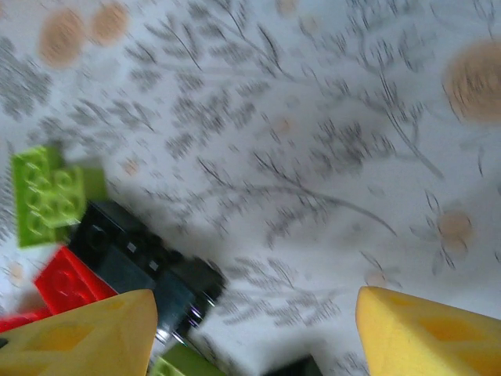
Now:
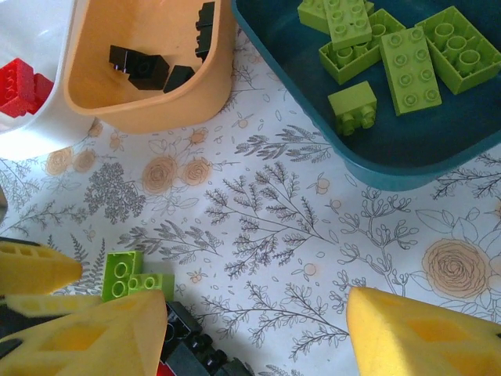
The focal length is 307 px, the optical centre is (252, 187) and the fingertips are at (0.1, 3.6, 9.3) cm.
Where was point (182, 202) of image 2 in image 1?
[96, 71]
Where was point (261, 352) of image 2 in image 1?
[226, 243]
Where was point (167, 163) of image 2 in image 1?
[67, 20]
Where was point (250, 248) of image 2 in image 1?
[195, 113]
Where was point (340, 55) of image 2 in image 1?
out of view
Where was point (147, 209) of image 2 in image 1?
[54, 91]
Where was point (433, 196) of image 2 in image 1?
out of view
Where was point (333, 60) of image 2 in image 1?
out of view
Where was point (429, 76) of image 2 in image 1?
out of view
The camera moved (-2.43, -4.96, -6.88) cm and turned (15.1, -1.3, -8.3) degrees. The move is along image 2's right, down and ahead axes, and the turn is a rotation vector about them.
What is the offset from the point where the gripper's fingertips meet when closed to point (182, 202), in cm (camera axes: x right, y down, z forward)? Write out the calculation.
Same point in image 1: (96, 71)
Lens distortion: small
Corrected for the turn = (96, 71) rotated by (-15.1, 1.3, 8.3) degrees = (126, 139)
Parallax in y = 139 − 202 = -63 px
Pixels from centre = 139 − 187 = -48 px
Depth = (focal length × move down − pixels from centre × move ahead) ÷ parallax = (307 × (-4.96) − (-48) × (-6.88)) ÷ (-63) = (-1522.72 − 330.24) ÷ (-63) = -1852.96 ÷ (-63) = 29.4 cm
Right of the camera = (x − centre x) × depth ÷ focal length = (182 − 252) × 29.4 ÷ 307 = -6.7 cm
Down from the camera = (y − centre y) × depth ÷ focal length = (202 − 187) × 29.4 ÷ 307 = 1.4 cm
Offset = (right, down, depth) − fingertips = (-6.7, 1.4, 29.4) − (0.1, 3.6, 9.3) = (-6.8, -2.2, 20.1) cm
Between the fingers? no
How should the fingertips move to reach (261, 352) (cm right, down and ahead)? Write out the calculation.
Same point in image 1: (226, 243)
Lens distortion: small
Corrected for the turn = (226, 243) rotated by (-15.1, 1.3, 8.3) degrees = (216, 328)
Parallax in x = 216 − 261 = -45 px
Pixels from centre = 216 − 252 = -36 px
Depth = (focal length × move right − pixels from centre × move ahead) ÷ parallax = (307 × (-2.43) − (-36) × (-6.88)) ÷ (-45) = (-746.01 − 247.68) ÷ (-45) = -993.69 ÷ (-45) = 22.1 cm
Right of the camera = (x − centre x) × depth ÷ focal length = (261 − 252) × 22.1 ÷ 307 = 0.6 cm
Down from the camera = (y − centre y) × depth ÷ focal length = (352 − 187) × 22.1 ÷ 307 = 11.9 cm
Offset = (right, down, depth) − fingertips = (0.6, 11.9, 22.1) − (0.1, 3.6, 9.3) = (0.5, 8.3, 12.8) cm
Between the fingers? no
